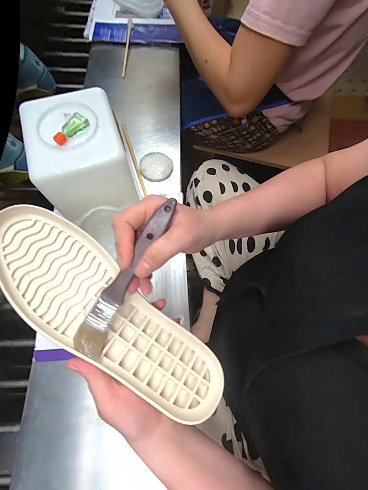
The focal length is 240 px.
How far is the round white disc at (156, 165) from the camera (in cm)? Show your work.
Opposite edges: (139, 167), (173, 167)
Actual span parallel to the image plane ~ 7.2 cm
Span in the image = 173 - 139 = 34 px
Depth = focal length * actual span / span in the image = 240 * 7.2 / 34 = 50.8 cm
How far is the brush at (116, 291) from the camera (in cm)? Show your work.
Opposite edges: (167, 199), (84, 355)
Actual span parallel to the image plane ~ 17.6 cm
Span in the image = sqrt((167 - 84)**2 + (355 - 199)**2) = 177 px
Depth = focal length * actual span / span in the image = 240 * 17.6 / 177 = 23.9 cm
